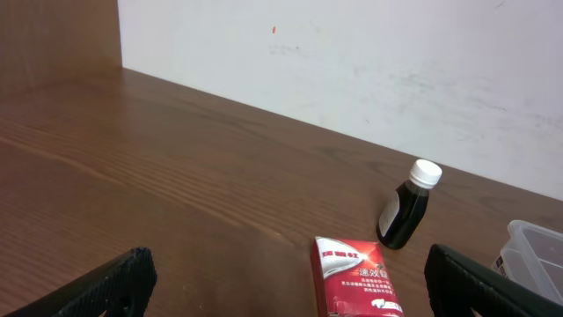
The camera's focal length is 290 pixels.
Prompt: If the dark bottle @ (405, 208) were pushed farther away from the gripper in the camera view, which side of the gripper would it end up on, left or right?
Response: right

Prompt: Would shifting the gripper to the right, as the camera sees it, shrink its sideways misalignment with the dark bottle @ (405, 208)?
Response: yes

